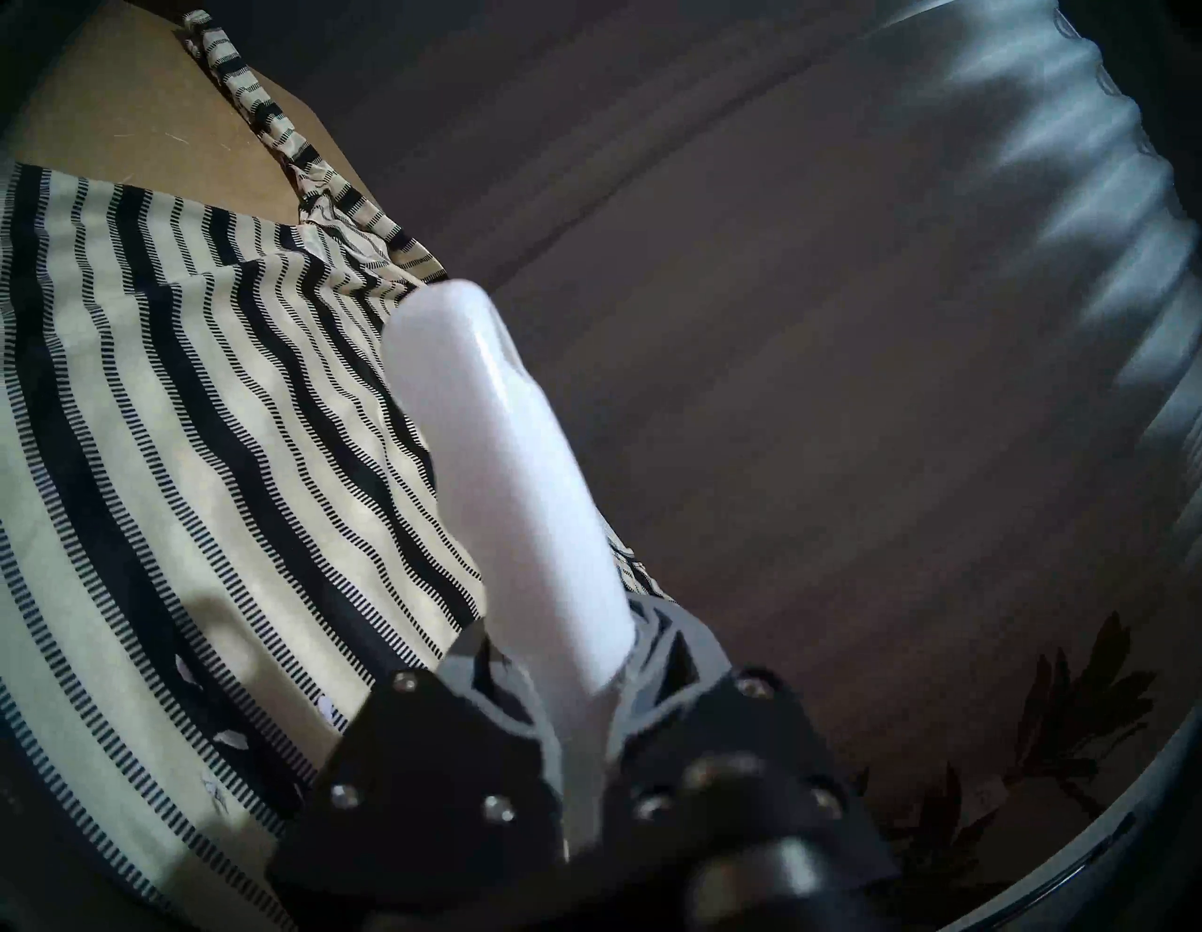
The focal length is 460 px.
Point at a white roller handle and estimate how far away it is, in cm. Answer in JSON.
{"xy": [515, 500], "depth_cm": 8.5}
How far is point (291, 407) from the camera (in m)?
0.18
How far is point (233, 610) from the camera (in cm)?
11.6
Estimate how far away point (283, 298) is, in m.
0.22
